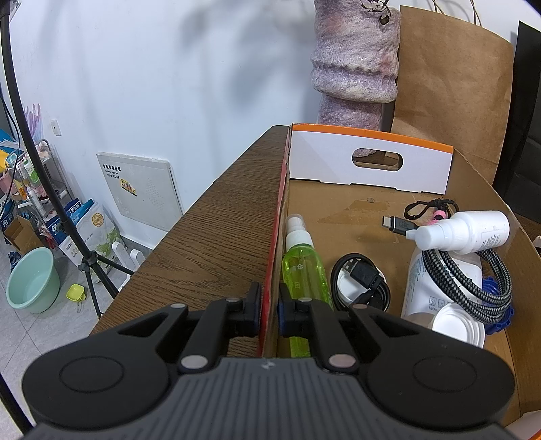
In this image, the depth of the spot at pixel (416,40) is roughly 25.5 cm.
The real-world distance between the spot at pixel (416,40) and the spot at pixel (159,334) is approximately 44.6 cm.
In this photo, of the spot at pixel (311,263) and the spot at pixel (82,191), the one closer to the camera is the spot at pixel (311,263).
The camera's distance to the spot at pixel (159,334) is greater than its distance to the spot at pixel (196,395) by 2.5 cm.
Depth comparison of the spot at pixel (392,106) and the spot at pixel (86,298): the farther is the spot at pixel (86,298).
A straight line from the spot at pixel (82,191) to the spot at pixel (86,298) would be 56.3 cm long.
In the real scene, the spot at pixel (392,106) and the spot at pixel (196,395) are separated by 43.3 cm, point to point.
